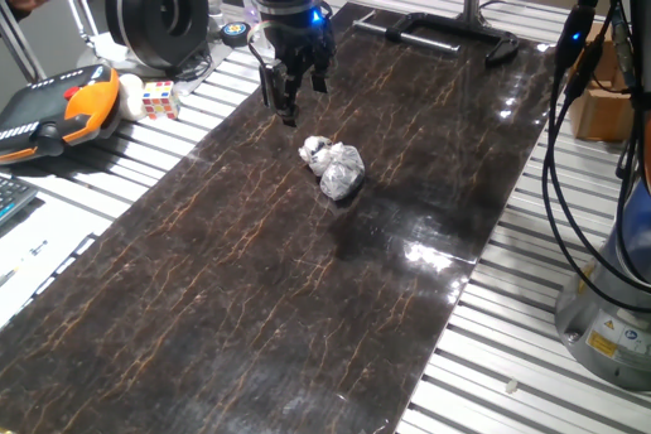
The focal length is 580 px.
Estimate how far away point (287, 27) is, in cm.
70.1
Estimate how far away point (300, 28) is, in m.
0.705
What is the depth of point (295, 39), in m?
0.714
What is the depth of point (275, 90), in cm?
73.2
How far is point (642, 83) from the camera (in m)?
0.498
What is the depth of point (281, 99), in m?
0.748
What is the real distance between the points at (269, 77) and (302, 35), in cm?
6.5
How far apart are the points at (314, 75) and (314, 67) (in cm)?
1.3
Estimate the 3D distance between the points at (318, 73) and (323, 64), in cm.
2.5
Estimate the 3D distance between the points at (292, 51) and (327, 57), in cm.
10.0
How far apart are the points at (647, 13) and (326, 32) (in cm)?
44.7
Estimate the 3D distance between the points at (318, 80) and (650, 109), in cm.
49.1
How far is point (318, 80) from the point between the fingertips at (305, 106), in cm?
4.7
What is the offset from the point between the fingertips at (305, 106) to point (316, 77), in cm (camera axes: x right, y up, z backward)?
1.3, 4.5, -1.2
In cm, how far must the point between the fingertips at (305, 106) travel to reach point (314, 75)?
5.0
